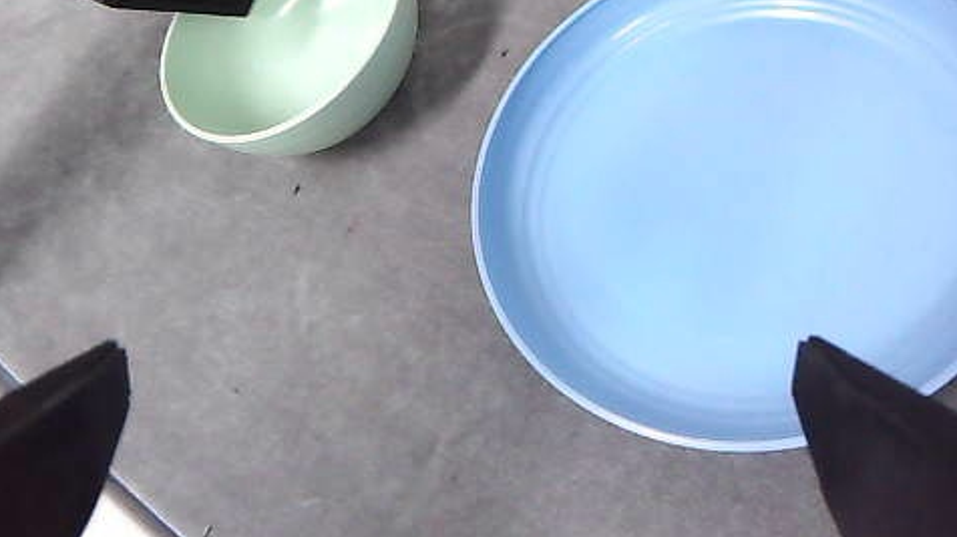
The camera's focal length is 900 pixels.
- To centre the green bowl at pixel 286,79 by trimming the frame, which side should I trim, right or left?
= right
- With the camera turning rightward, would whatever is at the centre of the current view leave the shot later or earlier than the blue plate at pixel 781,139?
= earlier
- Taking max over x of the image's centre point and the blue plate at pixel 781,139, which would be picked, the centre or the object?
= the object
